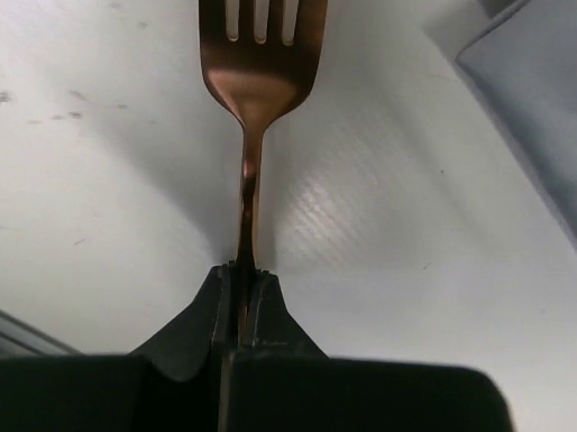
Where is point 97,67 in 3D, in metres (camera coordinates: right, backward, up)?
(-0.047, -0.106, 0.036)

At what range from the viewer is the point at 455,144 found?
12.3cm

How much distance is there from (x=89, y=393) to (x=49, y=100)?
10.2cm

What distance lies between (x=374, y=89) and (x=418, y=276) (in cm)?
7.4

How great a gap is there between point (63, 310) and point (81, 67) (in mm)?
103

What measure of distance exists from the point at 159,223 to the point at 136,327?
5.9 centimetres

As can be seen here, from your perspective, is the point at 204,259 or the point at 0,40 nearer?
the point at 0,40

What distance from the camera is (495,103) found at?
0.306 ft

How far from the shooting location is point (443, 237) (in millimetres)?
145

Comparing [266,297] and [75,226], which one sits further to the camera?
[75,226]

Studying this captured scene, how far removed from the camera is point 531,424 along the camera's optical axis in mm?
232

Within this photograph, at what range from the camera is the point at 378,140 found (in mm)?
122

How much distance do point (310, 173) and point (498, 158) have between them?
0.052 meters

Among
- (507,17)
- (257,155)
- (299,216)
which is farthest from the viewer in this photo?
(299,216)

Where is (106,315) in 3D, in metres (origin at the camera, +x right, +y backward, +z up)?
(-0.072, -0.169, -0.040)

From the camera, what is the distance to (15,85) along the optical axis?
0.356 ft

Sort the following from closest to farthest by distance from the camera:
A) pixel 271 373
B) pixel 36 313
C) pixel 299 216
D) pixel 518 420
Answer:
pixel 271 373 → pixel 299 216 → pixel 36 313 → pixel 518 420

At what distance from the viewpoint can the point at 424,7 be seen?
100 mm

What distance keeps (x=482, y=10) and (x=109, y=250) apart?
12.7 cm

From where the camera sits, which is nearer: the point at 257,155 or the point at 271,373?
the point at 271,373

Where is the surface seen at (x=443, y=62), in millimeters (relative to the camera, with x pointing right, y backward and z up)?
(37, -108, 37)

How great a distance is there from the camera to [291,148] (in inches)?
4.82

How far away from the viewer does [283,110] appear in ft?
0.348
